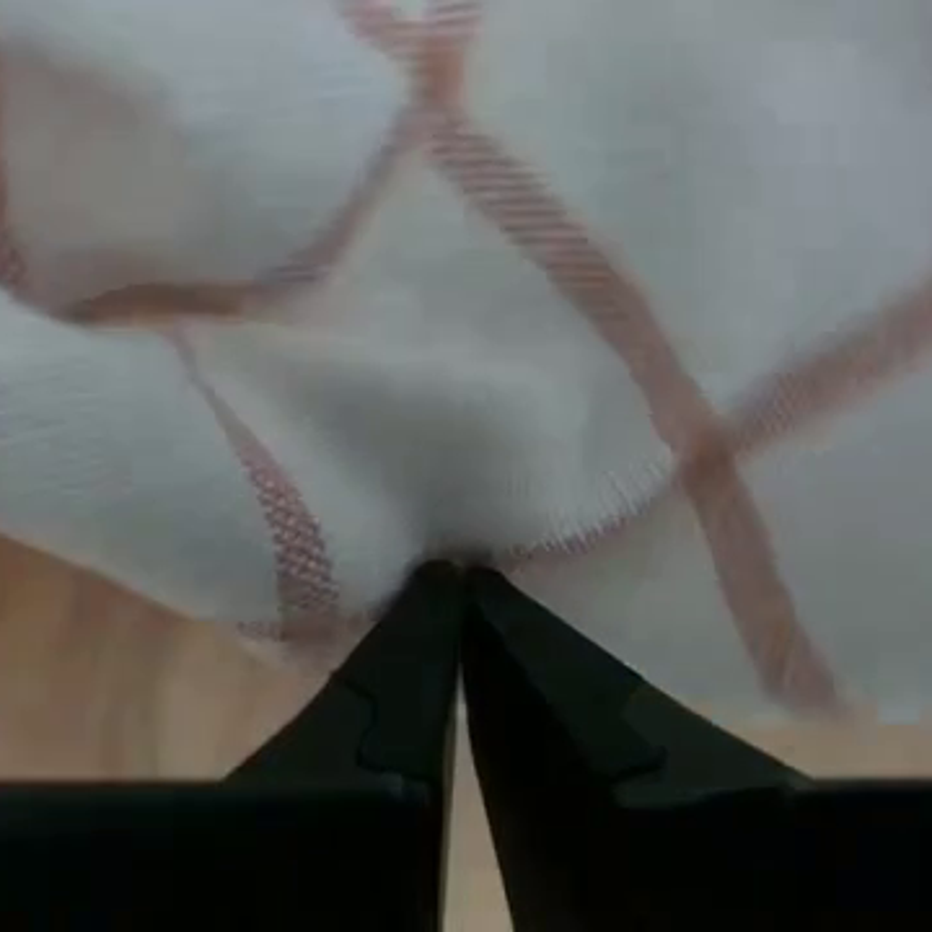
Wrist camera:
### I want to know how far the cloth at (433, 462) is from the camera. [mm]
Close to 105 mm.

### Is the arm lined up on the cloth at (433, 462), give or take 35 mm? Reply YES or NO.
YES

